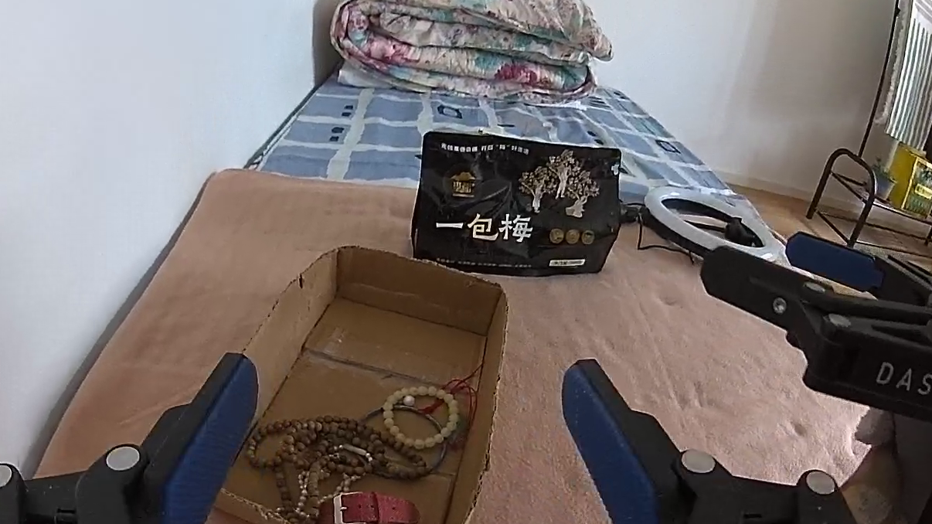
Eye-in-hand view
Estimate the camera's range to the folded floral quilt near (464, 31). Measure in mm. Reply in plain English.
About 1140 millimetres from the camera.

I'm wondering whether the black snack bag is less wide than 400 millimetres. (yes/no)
yes

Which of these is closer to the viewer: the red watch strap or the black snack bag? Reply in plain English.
Should be the red watch strap.

